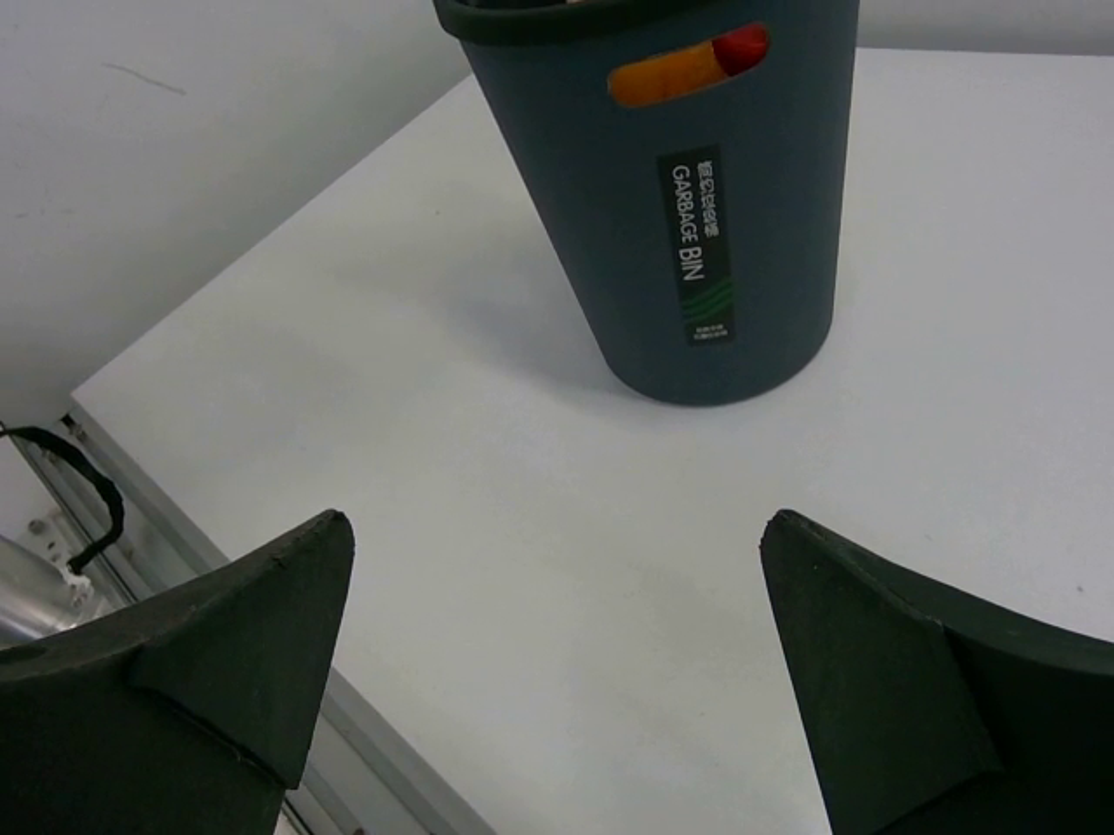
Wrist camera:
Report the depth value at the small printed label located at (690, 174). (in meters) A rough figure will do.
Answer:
0.29 m
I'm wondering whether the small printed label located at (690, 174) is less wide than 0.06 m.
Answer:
yes
